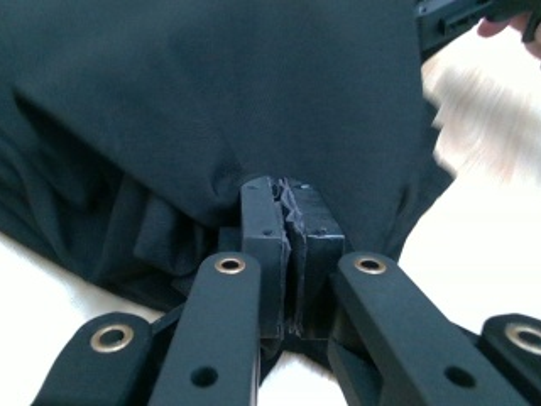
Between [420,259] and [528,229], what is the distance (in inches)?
4.18

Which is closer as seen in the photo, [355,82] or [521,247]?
[355,82]

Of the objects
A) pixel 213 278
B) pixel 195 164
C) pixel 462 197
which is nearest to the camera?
pixel 213 278

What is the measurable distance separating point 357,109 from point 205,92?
0.241ft

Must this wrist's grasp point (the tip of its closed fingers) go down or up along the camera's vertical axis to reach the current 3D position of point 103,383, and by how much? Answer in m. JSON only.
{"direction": "down", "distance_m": 0.022}

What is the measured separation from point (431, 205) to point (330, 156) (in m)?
0.101

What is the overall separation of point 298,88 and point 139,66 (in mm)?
71

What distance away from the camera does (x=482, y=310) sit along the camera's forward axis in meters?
0.213

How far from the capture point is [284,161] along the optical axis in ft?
0.516

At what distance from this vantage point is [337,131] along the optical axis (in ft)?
0.564

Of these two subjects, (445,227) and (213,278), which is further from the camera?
(445,227)

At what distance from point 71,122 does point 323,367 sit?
14.3 centimetres

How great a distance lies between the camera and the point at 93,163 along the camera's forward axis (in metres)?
0.143

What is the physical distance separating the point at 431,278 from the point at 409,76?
0.353 feet

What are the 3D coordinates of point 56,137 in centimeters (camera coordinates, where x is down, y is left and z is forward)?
(-2.6, 8.5, 13.9)

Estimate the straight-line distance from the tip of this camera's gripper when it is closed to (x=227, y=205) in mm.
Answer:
14

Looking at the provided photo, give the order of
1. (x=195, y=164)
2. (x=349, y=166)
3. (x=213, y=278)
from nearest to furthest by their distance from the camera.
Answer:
(x=213, y=278), (x=195, y=164), (x=349, y=166)

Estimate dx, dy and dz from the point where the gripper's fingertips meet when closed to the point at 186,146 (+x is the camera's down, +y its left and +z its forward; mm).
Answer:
(-22, 29, 13)

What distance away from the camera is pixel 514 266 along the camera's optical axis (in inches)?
9.50

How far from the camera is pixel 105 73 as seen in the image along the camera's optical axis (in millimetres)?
131

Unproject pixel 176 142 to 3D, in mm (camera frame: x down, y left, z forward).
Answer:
(-21, 32, 124)

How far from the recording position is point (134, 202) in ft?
0.390

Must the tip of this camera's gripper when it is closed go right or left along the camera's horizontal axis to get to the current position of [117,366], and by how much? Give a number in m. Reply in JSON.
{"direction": "left", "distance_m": 0.022}

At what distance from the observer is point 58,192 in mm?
143

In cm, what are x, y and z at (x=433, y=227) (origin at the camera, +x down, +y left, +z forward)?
(1.5, -9.7, 22.7)

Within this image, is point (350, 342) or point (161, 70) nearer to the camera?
point (350, 342)

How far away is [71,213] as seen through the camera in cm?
14.5
